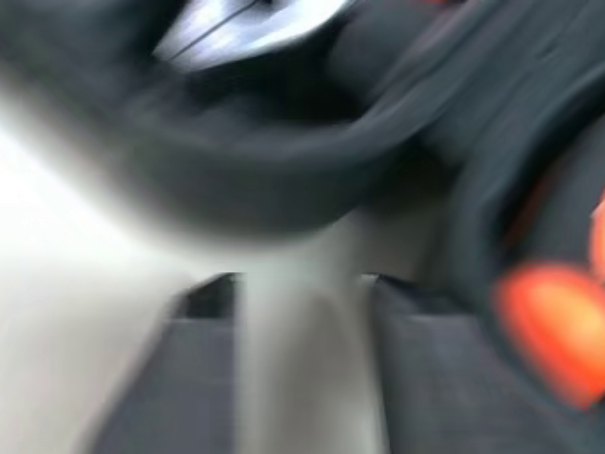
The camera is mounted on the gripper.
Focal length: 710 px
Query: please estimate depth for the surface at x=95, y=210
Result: 11.2 cm.
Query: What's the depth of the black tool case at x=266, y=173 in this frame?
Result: 9.8 cm.
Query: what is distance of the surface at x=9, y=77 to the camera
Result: 11.7 cm.
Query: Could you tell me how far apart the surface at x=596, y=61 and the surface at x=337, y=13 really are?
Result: 4.8 cm.
